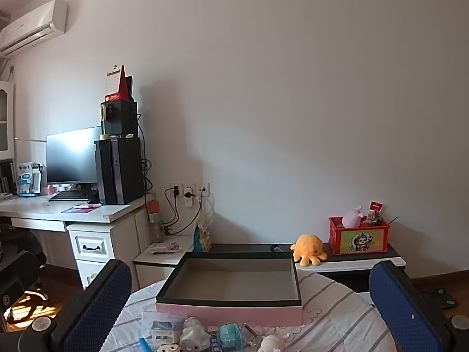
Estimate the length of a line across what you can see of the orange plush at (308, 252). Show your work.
True size ≈ 17.1 cm
Opposite edges: (302, 234), (313, 265)
Apparent size = √((313 - 302)² + (265 - 234)²) = 33 px
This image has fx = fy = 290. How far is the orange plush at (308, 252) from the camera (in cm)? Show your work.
Depth = focal length · true size / apparent size = 290 · 17.1 / 33 = 150.3 cm
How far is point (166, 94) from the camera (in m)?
1.689
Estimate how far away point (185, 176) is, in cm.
173.7
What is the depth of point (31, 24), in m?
1.535
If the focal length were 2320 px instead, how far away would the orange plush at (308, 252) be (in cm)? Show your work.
Depth = focal length · true size / apparent size = 2320 · 17.1 / 33 = 1202.2 cm
